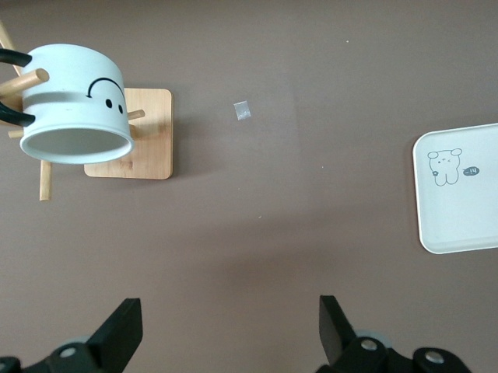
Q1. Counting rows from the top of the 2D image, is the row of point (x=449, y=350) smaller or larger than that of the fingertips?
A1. larger

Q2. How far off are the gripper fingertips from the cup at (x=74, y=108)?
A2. 213 millimetres

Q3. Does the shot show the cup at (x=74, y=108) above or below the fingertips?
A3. above

